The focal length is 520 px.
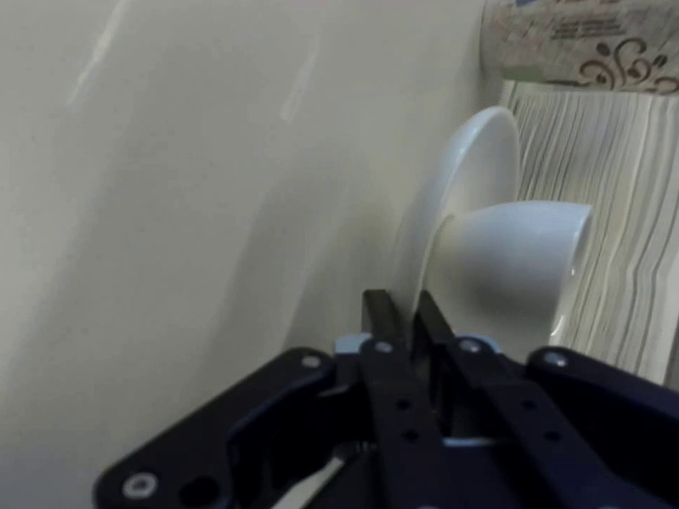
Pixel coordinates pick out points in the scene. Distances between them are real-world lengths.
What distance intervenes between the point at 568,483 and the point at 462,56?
0.286 metres

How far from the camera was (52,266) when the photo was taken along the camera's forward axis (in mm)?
121

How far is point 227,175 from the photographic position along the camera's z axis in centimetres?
16.6

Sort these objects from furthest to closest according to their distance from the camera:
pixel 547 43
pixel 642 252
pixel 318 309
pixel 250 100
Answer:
pixel 642 252 → pixel 547 43 → pixel 318 309 → pixel 250 100

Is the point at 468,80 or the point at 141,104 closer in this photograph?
the point at 141,104

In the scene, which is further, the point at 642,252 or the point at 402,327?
the point at 642,252

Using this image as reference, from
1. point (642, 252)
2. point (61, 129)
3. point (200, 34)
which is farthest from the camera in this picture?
point (642, 252)

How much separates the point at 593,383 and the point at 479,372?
24 millimetres

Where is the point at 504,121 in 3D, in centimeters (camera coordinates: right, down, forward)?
(6.0, -4.8, 19.4)

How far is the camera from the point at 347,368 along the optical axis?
0.417 feet

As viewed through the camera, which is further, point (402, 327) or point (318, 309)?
point (318, 309)

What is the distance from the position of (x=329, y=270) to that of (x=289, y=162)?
58mm

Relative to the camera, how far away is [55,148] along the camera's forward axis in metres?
0.117

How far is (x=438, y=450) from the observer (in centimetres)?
8.6

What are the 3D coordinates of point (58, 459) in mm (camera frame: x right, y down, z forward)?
(-74, 54, 131)

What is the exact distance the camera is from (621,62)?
0.305 m

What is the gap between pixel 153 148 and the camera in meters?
0.140

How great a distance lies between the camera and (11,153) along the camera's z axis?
109mm

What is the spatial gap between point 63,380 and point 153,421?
1.47 inches

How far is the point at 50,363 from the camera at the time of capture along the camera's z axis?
12.5 centimetres

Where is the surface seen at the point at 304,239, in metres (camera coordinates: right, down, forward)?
(-0.014, -0.006, 0.208)

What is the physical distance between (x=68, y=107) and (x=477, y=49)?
28.0 centimetres

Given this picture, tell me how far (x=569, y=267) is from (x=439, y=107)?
16.1 centimetres
